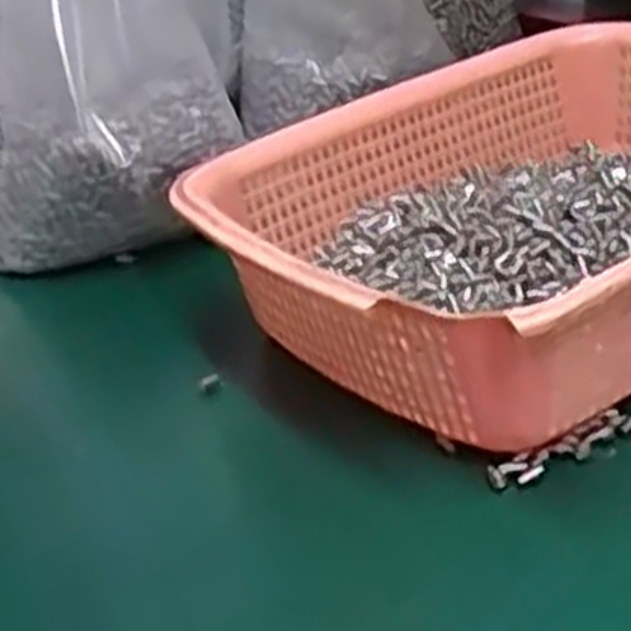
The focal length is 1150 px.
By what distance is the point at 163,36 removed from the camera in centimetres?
65.0

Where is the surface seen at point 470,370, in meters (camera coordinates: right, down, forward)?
(0.051, 0.018, 0.383)

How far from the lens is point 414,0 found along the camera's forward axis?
2.011 feet

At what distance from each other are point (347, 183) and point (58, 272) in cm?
16.8

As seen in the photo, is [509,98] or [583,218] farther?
[509,98]

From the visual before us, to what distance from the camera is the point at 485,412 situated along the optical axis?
396 millimetres

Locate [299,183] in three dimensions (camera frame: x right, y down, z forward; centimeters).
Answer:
(-0.7, -6.1, 53.1)

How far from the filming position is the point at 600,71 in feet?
1.987

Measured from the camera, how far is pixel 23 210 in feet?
1.971

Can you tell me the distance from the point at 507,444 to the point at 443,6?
1.281ft

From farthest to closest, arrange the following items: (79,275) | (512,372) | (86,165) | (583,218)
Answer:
(79,275) > (86,165) > (583,218) > (512,372)

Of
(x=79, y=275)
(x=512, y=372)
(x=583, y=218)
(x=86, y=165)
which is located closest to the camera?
(x=512, y=372)

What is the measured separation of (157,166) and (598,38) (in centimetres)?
24.2

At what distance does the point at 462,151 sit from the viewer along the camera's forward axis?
0.585 metres

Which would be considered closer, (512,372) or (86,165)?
(512,372)

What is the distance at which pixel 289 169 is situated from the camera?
524mm

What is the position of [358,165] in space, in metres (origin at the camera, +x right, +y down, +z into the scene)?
(0.021, -0.072, 0.550)

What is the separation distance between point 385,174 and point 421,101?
0.042 metres

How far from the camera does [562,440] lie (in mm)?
412

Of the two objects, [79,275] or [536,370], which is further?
[79,275]

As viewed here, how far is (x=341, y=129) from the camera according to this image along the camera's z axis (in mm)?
542

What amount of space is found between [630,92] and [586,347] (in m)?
0.248

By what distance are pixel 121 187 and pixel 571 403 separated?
0.862 ft
